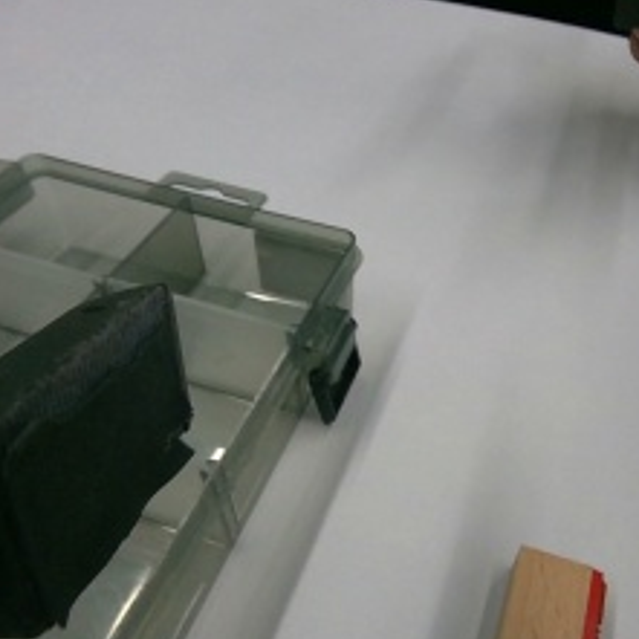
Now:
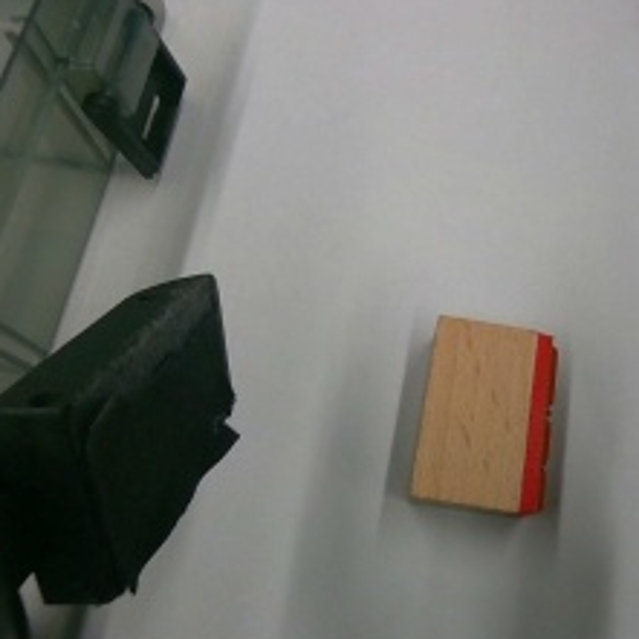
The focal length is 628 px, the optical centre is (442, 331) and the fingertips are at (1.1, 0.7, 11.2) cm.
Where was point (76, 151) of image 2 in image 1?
[291, 402]
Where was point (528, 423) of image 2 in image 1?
[582, 635]
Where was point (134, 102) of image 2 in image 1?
[337, 376]
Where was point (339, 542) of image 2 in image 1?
out of view
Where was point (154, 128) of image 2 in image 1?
[337, 392]
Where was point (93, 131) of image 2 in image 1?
[305, 391]
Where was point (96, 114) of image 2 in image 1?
[316, 382]
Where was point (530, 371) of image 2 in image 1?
[585, 596]
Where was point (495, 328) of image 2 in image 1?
[561, 560]
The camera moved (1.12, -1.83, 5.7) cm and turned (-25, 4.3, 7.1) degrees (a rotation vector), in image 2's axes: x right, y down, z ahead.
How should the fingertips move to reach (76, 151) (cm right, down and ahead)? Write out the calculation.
Same point in image 1: (291, 402)
Lens distortion: small
Without the rotation = (291, 402) rotated by (25, -4.3, -7.1) degrees = (225, 143)
Shift in x = 225 - 76 = 149 px
Pixels from centre = 225 - 442 = -217 px
Depth = (focal length * move right - pixels from centre * move ahead) / shift = (628 * 1.12 - (-217) * 5.7) / 149 = (703.36 - (-1236.9)) / 149 = 1940.26 / 149 = 13.0 cm
Right of the camera = (x - centre x) * depth / focal length = (76 - 442) * 13.0 / 628 = -7.6 cm
Down from the camera = (y - centre y) * depth / focal length = (151 - 331) * 13.0 / 628 = -3.7 cm
From the fingertips = (right, down, depth) - fingertips = (-7.6, -3.7, 13.0) - (1.1, 0.7, 11.2) = (-8.7, -4.4, 1.8) cm
Between the fingers? no
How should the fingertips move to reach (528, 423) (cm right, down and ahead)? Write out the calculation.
Same point in image 1: (582, 635)
Lens distortion: small
Without the rotation = (582, 635) rotated by (25, -4.3, -7.1) degrees = (538, 324)
Shift in y = 324 - 423 = -99 px
Pixels from centre = 324 - 331 = -7 px
Depth = (focal length * move down - pixels from centre * move ahead) / shift = (628 * (-1.83) - (-7) * 5.7) / (-99) = (-1149.24 - (-39.9)) / (-99) = -1109.34 / (-99) = 11.2 cm
Right of the camera = (x - centre x) * depth / focal length = (528 - 442) * 11.2 / 628 = 1.5 cm
Down from the camera = (y - centre y) * depth / focal length = (423 - 331) * 11.2 / 628 = 1.6 cm
From the fingertips = (right, down, depth) - fingertips = (1.5, 1.6, 11.2) - (1.1, 0.7, 11.2) = (0.4, 0.9, 0.0) cm
Between the fingers? yes
